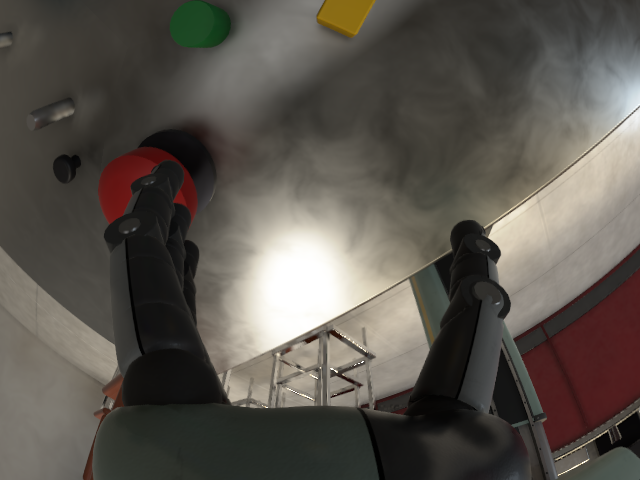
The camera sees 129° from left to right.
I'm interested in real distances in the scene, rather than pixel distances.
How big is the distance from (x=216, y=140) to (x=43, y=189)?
276 mm

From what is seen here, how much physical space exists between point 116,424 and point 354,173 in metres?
0.241

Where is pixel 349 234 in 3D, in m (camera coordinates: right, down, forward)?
(0.030, -0.005, 0.283)

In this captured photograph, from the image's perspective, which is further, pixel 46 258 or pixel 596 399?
pixel 596 399

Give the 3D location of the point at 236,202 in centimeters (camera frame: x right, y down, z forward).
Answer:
(-8.0, -3.6, 26.3)

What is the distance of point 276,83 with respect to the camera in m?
0.199

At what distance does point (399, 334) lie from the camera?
170.6cm

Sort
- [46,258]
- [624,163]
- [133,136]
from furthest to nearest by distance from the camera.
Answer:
[624,163]
[46,258]
[133,136]

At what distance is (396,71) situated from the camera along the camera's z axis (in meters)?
0.191

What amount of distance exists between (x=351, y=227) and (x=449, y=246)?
114 mm

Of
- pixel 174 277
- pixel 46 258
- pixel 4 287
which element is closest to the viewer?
pixel 174 277

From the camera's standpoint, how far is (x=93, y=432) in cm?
218.9

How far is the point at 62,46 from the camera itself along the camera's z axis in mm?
151

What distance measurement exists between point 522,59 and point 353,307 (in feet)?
1.091

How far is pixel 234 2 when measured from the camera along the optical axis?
15.7 centimetres

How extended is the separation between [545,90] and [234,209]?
0.329 m

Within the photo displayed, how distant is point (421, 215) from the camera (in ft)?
0.883

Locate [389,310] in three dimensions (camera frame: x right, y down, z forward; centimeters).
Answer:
(39.8, 40.3, 156.1)

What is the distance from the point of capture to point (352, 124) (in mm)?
219

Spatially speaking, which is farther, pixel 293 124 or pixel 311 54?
pixel 293 124

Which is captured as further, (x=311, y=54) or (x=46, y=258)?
(x=46, y=258)

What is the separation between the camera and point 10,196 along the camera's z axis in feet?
0.804

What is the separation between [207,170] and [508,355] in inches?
29.00
